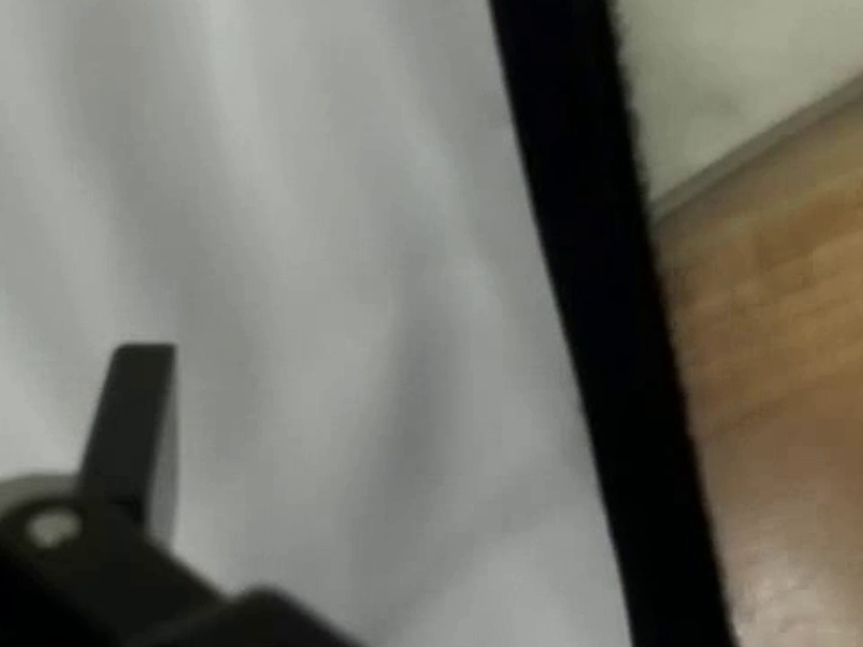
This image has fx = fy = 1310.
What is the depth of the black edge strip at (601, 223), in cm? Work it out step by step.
Real span ~ 1.5 cm
Opposite edges: (538, 236), (647, 215)
Span in pixels = sqrt((647 - 538)**2 + (236 - 215)**2) = 111 px
Distance from the camera = focal length * real span / span in pixels = 1310 * 1.5 / 111 = 17.7 cm
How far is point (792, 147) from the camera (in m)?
0.185
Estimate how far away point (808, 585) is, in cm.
19.6
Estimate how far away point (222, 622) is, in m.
0.093
